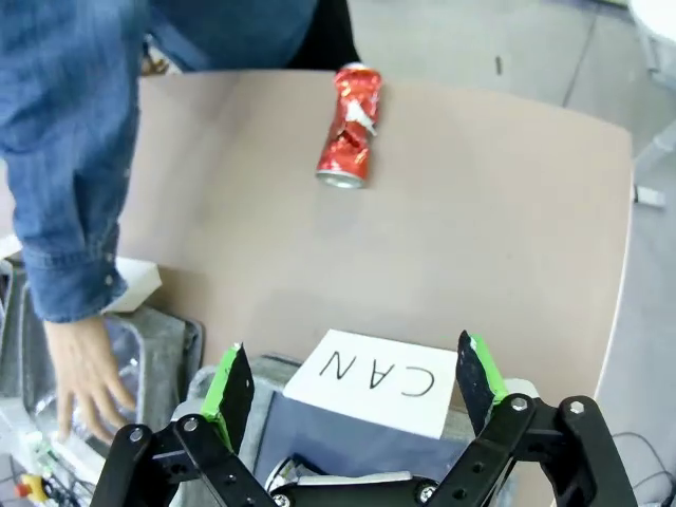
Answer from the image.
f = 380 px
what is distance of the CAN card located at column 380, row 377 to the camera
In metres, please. 0.305 metres
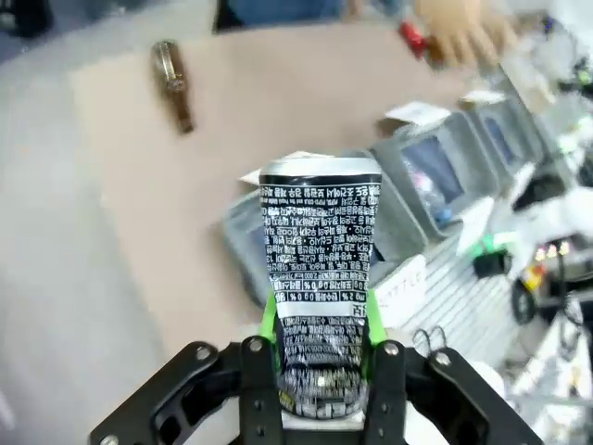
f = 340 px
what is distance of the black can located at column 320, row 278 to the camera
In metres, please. 0.118 metres
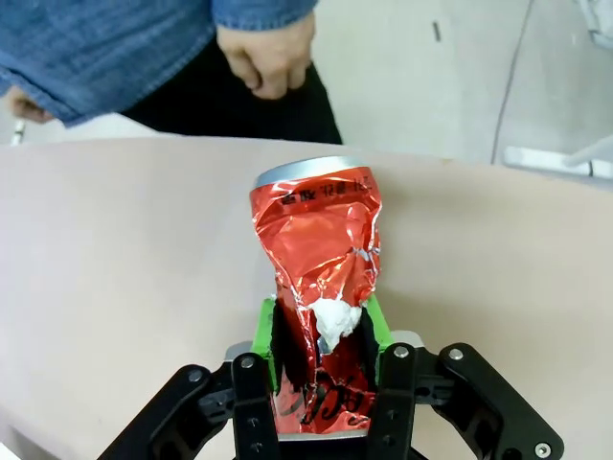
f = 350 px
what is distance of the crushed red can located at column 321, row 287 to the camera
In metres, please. 0.124 metres
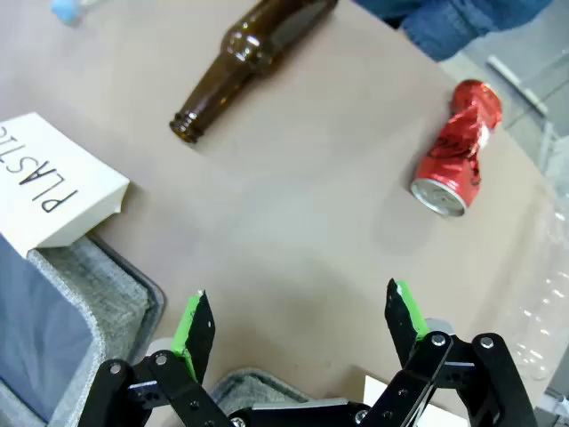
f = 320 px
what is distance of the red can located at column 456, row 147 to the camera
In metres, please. 0.238 metres
